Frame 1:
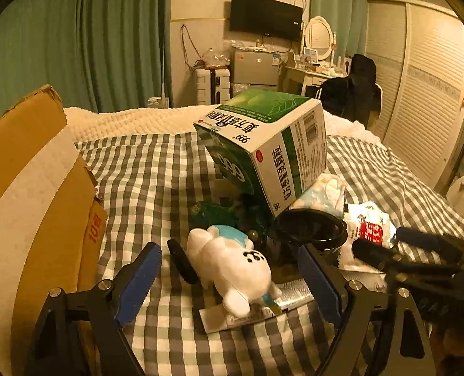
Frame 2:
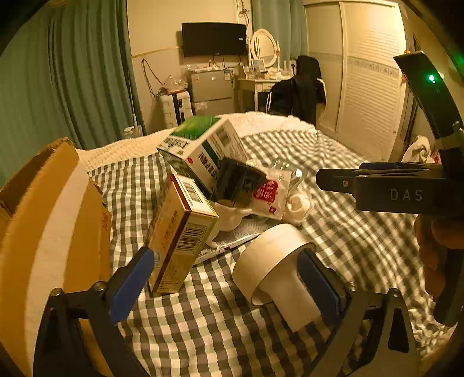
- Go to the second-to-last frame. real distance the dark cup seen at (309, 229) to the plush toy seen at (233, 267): 7.1 centimetres
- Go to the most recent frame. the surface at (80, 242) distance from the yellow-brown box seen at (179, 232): 10.5 centimetres
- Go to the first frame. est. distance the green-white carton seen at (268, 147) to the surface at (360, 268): 13.4 centimetres
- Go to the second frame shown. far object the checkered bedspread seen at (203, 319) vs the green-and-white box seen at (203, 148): the green-and-white box
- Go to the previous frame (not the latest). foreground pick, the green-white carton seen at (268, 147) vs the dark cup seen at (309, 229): the green-white carton
